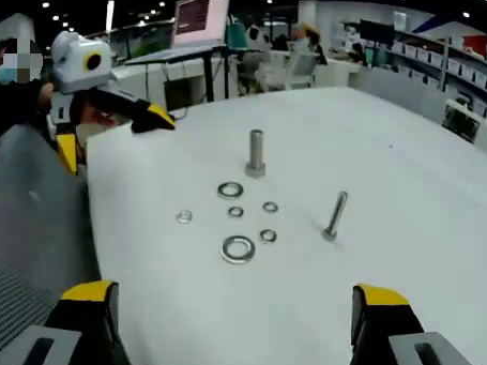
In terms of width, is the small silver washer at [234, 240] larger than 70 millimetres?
No

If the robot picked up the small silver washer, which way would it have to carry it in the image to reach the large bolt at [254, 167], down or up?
up

